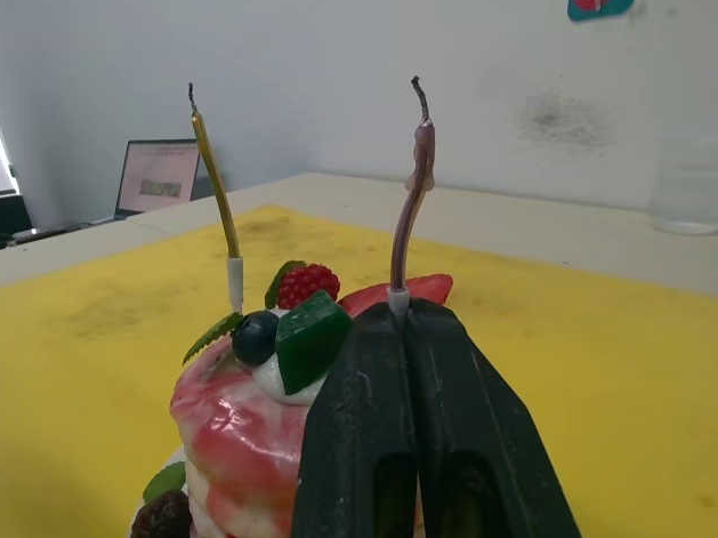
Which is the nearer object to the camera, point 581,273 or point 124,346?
point 124,346

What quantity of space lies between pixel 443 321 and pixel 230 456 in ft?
0.204

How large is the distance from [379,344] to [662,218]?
20.65 inches

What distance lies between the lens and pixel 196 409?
11.5 centimetres

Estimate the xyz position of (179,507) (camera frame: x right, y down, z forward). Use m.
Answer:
(-0.056, 0.074, 0.137)

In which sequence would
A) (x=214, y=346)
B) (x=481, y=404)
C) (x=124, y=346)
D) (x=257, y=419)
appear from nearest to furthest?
(x=481, y=404)
(x=257, y=419)
(x=214, y=346)
(x=124, y=346)

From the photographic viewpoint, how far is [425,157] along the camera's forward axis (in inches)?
3.43

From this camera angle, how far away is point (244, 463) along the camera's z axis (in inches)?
4.05

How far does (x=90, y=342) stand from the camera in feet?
0.948

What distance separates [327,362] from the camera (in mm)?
107

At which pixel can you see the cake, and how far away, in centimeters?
(243, 435), 10.4 centimeters

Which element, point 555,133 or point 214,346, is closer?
point 214,346

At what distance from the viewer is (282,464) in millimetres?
99

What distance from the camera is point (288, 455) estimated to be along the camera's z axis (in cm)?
9.9

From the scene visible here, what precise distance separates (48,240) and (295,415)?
62.0 cm

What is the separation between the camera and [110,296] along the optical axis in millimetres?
358

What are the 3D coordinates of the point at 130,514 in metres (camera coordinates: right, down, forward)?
(-0.083, 0.089, 0.161)
